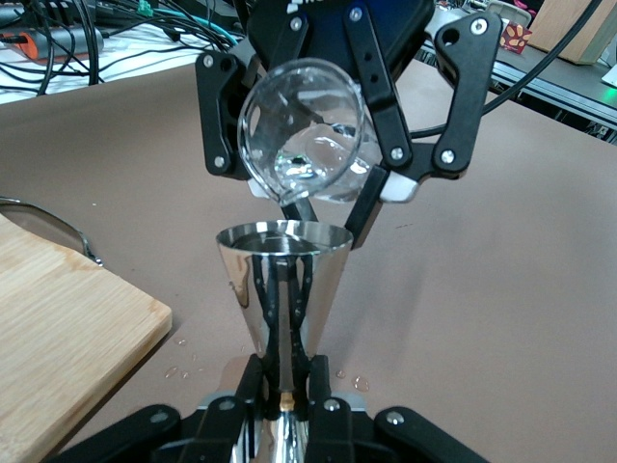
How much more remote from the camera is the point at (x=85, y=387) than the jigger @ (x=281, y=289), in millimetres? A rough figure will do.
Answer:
66 millimeters
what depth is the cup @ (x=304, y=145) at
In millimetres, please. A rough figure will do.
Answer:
169 millimeters
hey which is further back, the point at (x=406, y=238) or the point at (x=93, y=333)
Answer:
the point at (x=406, y=238)
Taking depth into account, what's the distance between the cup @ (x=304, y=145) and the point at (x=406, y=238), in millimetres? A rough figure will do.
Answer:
237 millimeters
